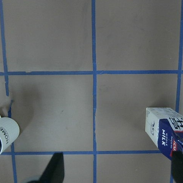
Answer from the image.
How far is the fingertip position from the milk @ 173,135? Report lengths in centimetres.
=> 22.8
